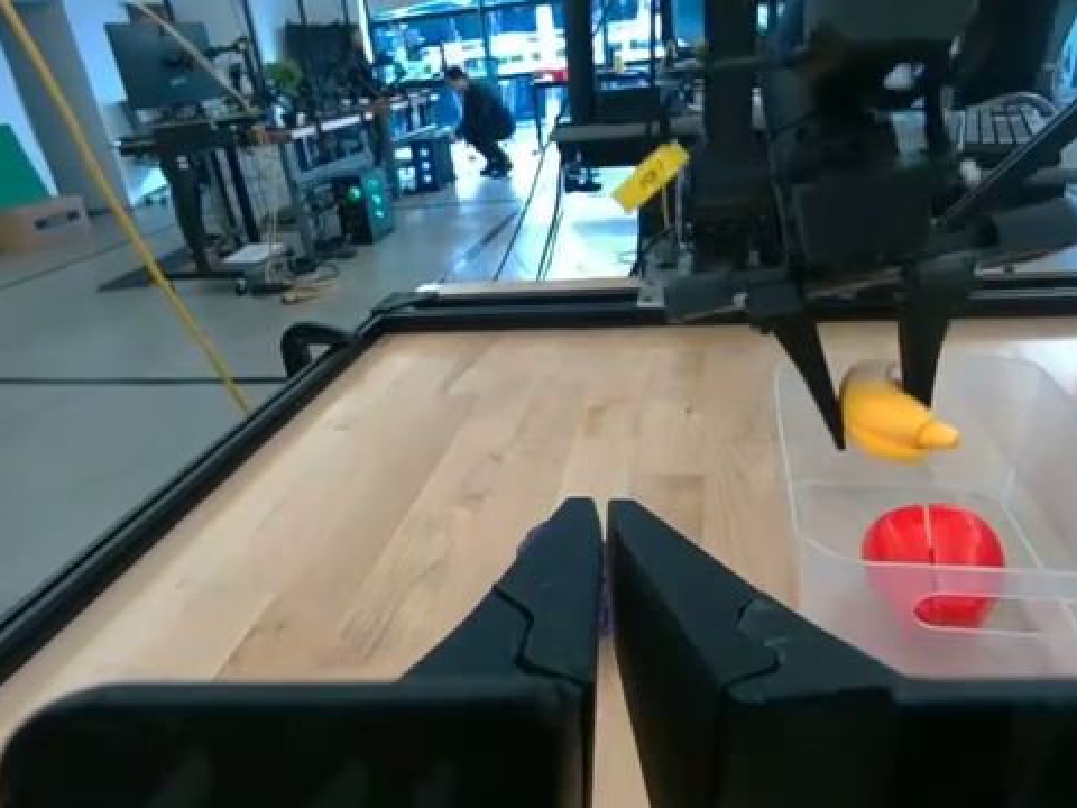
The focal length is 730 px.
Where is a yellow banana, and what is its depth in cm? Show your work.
Pixel: (889, 425)
Edge pixels: (861, 448), (912, 398)
Size in the image = sqrt((912 - 861)^2 + (448 - 398)^2) = 71 px
Actual size ≈ 3.1 cm
Distance = focal length * actual size / size in the image = 730 * 3.1 / 71 = 31.9 cm
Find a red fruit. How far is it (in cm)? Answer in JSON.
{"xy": [921, 535], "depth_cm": 31.8}
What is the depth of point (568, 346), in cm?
71.1
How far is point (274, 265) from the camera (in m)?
4.518
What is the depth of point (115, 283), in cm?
491.0
